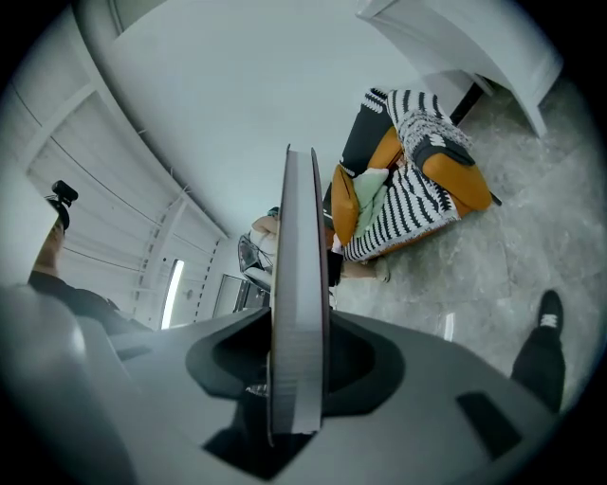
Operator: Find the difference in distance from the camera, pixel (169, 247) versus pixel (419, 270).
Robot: 1153 mm
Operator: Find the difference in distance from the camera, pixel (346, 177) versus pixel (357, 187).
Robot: 124 mm
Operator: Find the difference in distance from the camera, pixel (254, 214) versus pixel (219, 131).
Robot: 1331 mm
